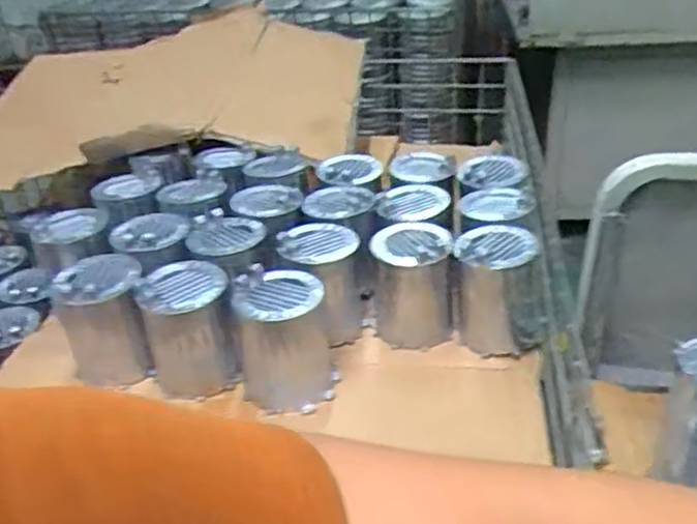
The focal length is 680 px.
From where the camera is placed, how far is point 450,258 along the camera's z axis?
2.366 ft

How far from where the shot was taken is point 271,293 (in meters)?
0.670

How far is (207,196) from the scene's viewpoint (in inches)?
33.29

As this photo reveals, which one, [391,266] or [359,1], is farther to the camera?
[359,1]

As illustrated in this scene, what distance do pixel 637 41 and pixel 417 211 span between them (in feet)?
4.313

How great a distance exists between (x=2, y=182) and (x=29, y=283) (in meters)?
0.218

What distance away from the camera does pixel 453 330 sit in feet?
2.560

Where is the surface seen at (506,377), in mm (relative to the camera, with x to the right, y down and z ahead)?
(168, 123, 724)

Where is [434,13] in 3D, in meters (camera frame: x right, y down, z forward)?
(0.202, -0.579, 1.585)

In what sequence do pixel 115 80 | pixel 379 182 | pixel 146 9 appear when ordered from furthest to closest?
pixel 146 9 > pixel 115 80 > pixel 379 182

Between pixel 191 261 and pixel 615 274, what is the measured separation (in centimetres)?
42.6

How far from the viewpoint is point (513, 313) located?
71.5 centimetres

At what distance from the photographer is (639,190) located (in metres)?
0.580

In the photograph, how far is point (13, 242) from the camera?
105.3 cm

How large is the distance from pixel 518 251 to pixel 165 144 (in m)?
0.538

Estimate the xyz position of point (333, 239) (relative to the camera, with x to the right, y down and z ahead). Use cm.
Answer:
(-1.7, -2.5, 75.2)

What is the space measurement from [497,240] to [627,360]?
17.8 cm

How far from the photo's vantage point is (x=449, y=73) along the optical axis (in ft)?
5.036

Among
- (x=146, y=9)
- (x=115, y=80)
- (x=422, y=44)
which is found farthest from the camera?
(x=146, y=9)

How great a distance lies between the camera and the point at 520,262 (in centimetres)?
68.3

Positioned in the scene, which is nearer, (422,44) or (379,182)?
(379,182)

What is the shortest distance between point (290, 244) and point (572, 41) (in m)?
1.320

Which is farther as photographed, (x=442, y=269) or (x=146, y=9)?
(x=146, y=9)
